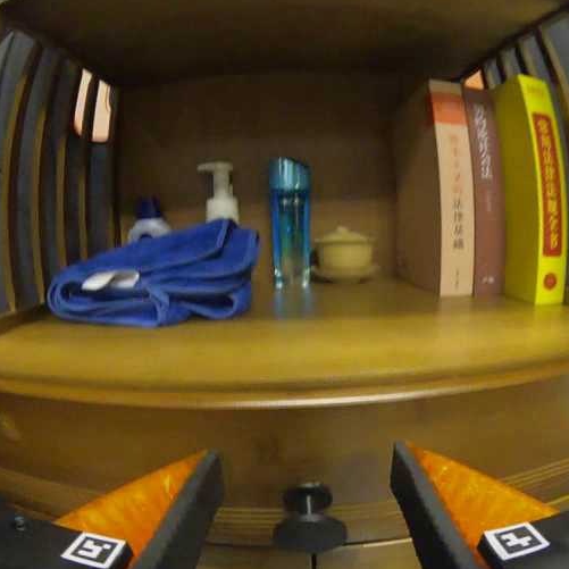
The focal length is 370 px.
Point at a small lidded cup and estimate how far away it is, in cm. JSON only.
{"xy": [344, 253], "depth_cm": 45.7}
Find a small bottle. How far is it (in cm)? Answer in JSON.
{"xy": [148, 219], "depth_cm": 48.4}
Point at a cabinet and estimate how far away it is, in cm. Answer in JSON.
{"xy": [299, 429], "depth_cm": 17.5}
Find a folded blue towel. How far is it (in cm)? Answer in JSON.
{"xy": [157, 282], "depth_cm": 28.9}
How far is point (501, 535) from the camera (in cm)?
6.3
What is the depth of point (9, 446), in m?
0.181
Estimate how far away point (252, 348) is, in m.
0.236
